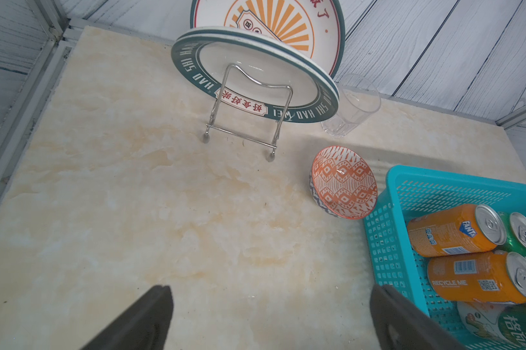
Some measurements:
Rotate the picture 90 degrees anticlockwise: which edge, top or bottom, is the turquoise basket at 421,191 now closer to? Top
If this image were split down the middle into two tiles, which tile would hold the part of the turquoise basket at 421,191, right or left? Right
